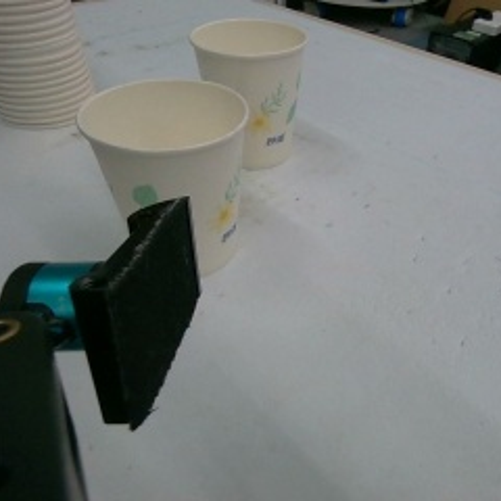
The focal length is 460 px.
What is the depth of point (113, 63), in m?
0.439
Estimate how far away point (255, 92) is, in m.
0.272
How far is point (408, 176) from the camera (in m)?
0.319
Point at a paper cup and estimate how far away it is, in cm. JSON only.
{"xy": [161, 126], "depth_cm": 22.5}
